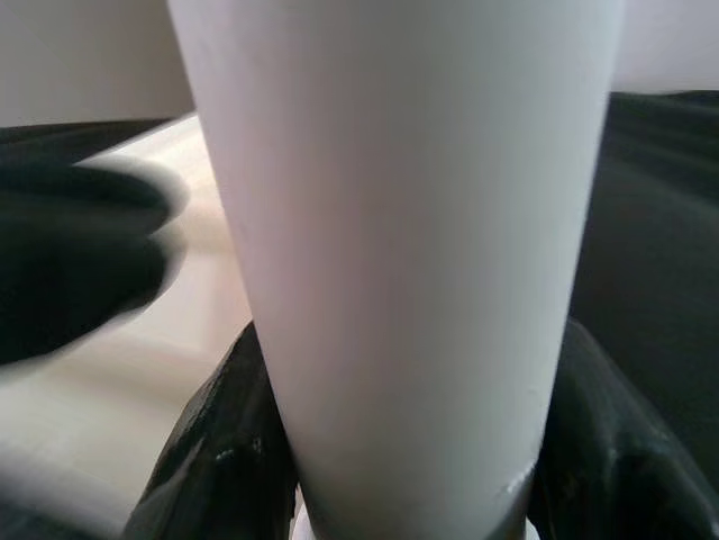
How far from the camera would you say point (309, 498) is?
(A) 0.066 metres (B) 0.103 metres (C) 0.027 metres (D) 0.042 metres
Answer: (A) 0.066 metres
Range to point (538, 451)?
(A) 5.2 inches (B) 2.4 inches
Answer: (B) 2.4 inches
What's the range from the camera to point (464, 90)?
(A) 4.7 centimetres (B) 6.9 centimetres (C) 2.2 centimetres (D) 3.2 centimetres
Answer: (A) 4.7 centimetres
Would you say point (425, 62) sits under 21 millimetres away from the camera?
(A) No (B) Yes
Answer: (A) No
